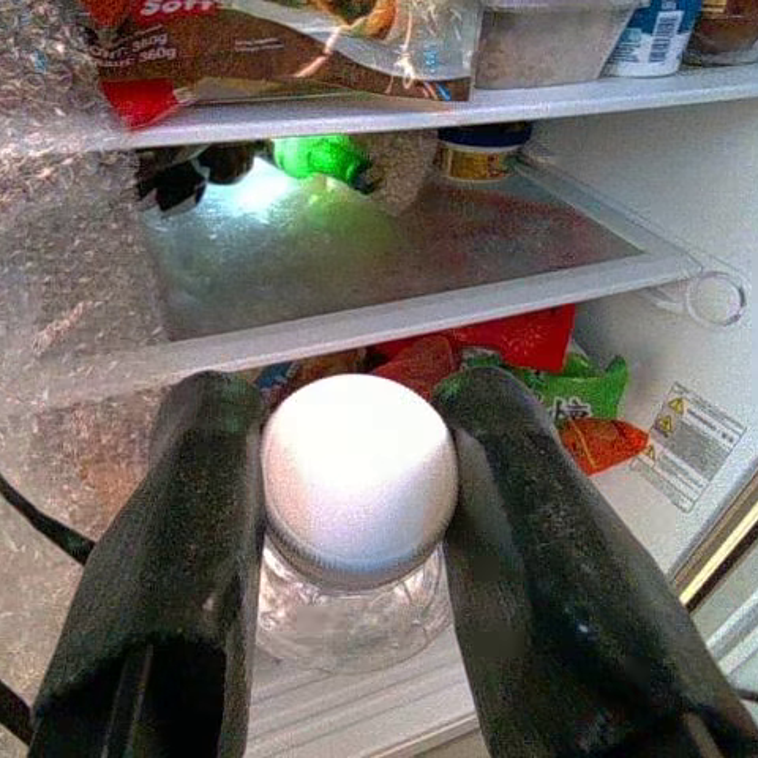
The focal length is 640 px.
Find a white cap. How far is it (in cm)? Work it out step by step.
Position in the image: (357, 450)
Edges: (360, 375), (360, 588)
Size in the image = 588 − 375 = 213 px
Physical size ≈ 2.9 cm
Distance = focal length × physical size ÷ size in the image = 640 × 2.9 ÷ 213 = 8.7 cm
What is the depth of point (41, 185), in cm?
25.9
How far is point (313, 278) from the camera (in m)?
0.496
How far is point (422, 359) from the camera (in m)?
0.551
